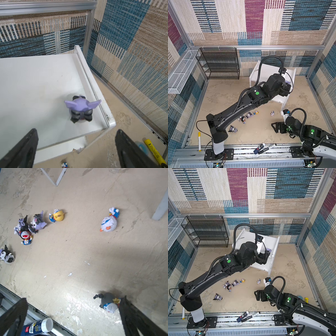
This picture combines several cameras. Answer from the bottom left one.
### Quick sanity check: is the grey-hatted blue figurine at pixel (109, 303) closer than 210 millimetres to the end effector tips? Return JSON.
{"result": true}

